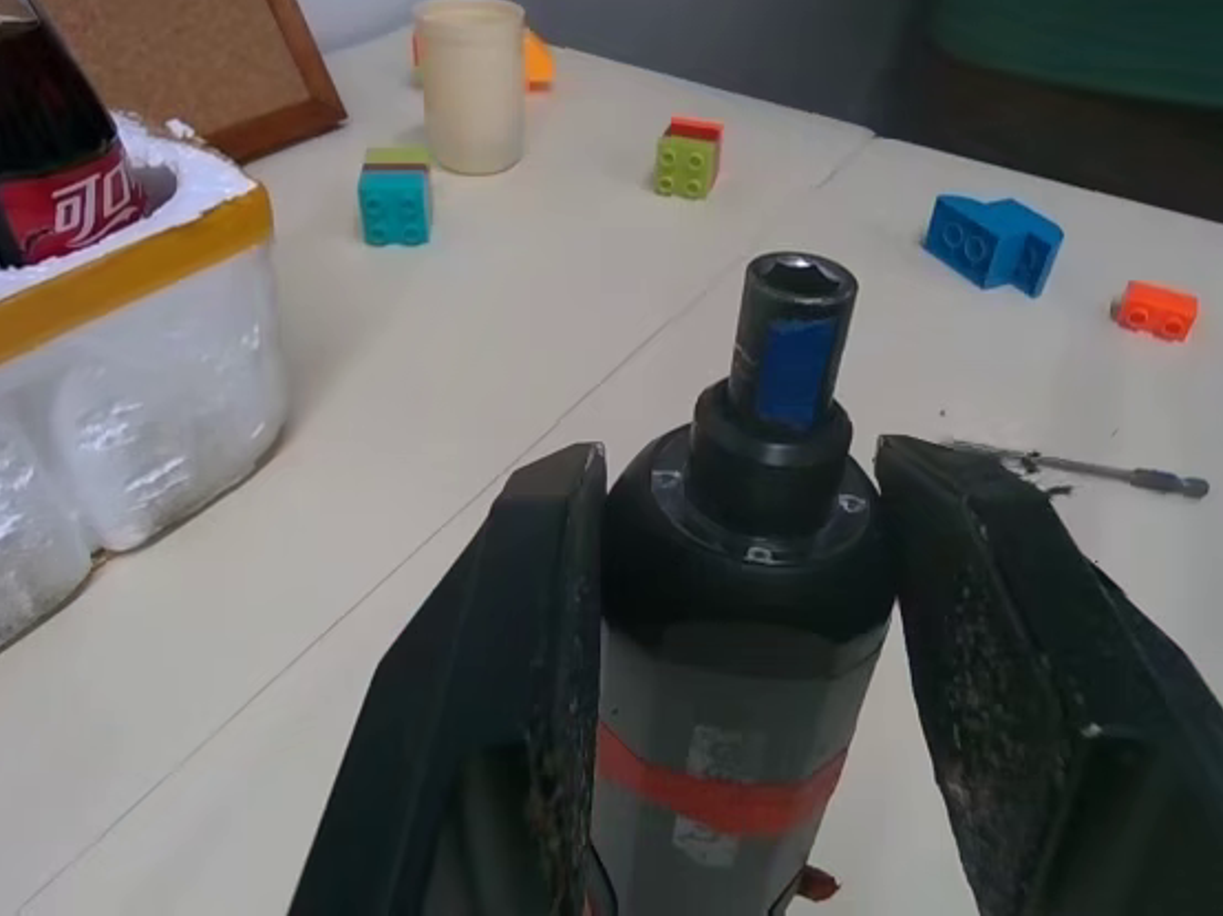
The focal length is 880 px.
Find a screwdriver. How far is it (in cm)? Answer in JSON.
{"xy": [1153, 480], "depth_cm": 32.6}
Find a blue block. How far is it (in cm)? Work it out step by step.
Position in the image: (394, 197)
Edges: (360, 206), (431, 206)
Size in pixels = 431 - 360 = 71 px
Physical size ~ 3.4 cm
Distance = focal length * physical size / size in pixels = 880 * 3.4 / 71 = 42.1 cm
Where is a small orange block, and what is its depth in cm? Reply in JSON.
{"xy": [1160, 310], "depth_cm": 41.3}
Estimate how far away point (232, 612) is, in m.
0.260
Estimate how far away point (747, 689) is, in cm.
8.6
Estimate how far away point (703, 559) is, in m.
0.083
